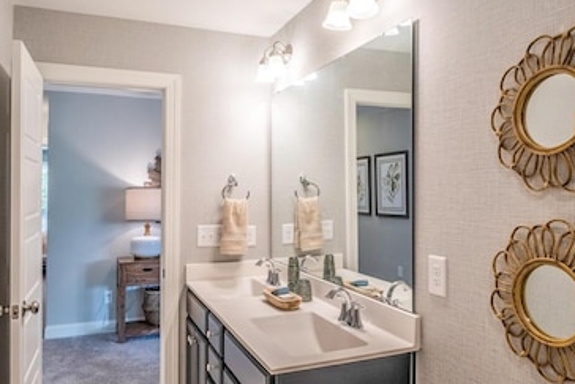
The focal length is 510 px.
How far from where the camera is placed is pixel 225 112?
3.12m

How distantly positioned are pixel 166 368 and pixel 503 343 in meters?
2.20

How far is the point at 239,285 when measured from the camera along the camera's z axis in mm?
3003

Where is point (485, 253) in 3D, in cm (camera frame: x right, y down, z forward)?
(56, 17, 138)

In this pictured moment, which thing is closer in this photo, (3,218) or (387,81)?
(387,81)

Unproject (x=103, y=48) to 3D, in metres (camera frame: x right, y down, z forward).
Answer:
(-0.98, -0.76, 2.97)

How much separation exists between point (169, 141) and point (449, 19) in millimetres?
1847

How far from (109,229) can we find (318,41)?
343 cm

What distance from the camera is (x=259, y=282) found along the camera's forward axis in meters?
2.94

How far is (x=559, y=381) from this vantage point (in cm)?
110

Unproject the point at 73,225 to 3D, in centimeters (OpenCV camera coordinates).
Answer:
(-203, 34, 508)

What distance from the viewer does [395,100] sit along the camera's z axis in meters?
1.87

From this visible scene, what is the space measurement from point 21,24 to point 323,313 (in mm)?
2160

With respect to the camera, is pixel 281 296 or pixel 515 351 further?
pixel 281 296

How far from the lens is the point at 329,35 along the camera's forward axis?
244cm

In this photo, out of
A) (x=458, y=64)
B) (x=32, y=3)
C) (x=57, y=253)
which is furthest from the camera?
(x=57, y=253)

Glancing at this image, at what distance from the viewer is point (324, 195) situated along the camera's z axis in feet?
8.08

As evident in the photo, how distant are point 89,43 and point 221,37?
2.36ft

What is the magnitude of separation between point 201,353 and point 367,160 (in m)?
1.30

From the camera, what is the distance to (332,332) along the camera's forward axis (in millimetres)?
1982

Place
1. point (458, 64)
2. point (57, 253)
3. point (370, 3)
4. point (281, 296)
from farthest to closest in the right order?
point (57, 253) → point (281, 296) → point (370, 3) → point (458, 64)

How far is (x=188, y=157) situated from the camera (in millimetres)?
3040

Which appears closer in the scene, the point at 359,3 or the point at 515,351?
the point at 515,351
